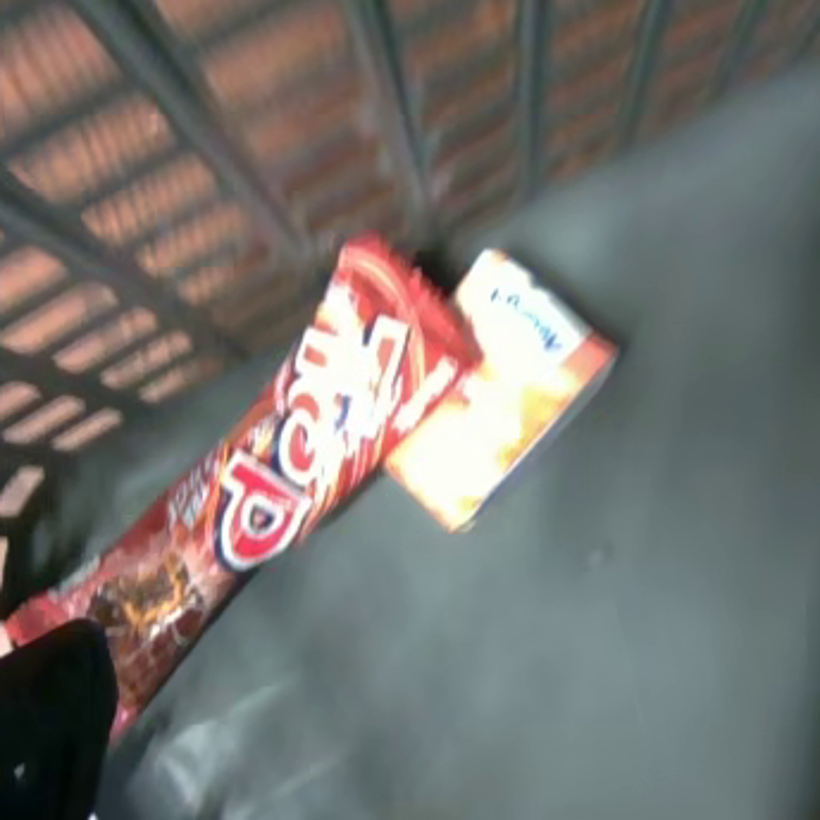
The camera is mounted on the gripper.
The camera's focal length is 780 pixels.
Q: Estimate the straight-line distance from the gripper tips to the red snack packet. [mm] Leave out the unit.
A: 144
